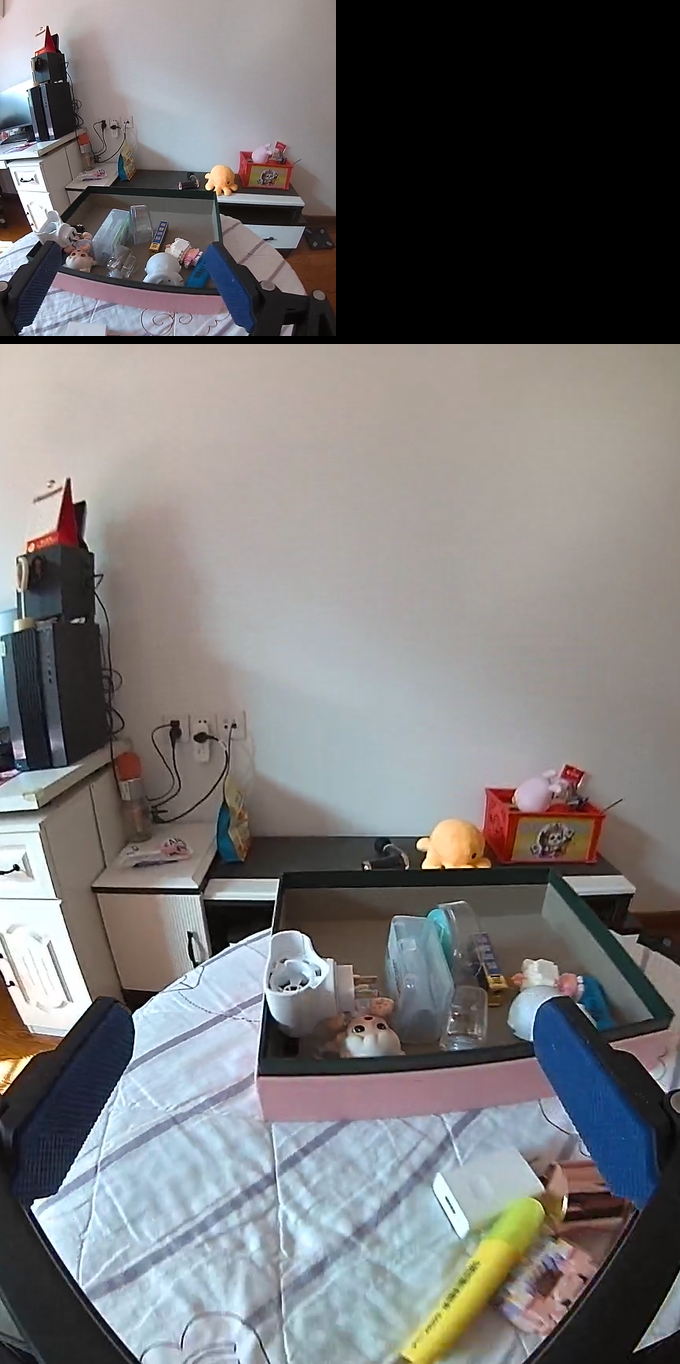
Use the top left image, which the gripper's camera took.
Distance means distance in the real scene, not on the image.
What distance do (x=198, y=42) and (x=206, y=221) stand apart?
3.853 feet

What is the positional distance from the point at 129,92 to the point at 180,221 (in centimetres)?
112.0

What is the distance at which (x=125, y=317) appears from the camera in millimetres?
209

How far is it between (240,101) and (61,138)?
1.160m

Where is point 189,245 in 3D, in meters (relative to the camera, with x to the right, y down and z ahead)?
(0.036, 0.119, 0.305)

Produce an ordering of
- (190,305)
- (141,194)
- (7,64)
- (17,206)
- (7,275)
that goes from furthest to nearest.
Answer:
(17,206), (7,64), (141,194), (7,275), (190,305)

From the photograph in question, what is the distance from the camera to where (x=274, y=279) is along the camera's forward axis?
0.833 feet

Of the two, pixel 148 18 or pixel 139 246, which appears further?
pixel 148 18

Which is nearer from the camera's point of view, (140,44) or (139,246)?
(139,246)

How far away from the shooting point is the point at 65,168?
47.10 inches

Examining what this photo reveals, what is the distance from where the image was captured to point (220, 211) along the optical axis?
1.143m

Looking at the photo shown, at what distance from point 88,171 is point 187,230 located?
44.44 inches

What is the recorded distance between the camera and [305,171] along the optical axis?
1313 millimetres

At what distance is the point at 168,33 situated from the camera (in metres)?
1.137

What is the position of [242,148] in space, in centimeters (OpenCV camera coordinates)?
(50.6, -13.5, 134.1)

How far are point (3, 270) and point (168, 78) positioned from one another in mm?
1288

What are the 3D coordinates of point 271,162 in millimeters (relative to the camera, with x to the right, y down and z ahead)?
(646, -46, 1177)

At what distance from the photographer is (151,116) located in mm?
1346

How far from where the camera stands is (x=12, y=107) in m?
1.261

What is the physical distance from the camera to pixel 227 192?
3.665 ft

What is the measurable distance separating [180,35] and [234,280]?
138.6 cm

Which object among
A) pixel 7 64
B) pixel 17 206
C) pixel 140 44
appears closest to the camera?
pixel 140 44

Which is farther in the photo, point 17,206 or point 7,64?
point 17,206
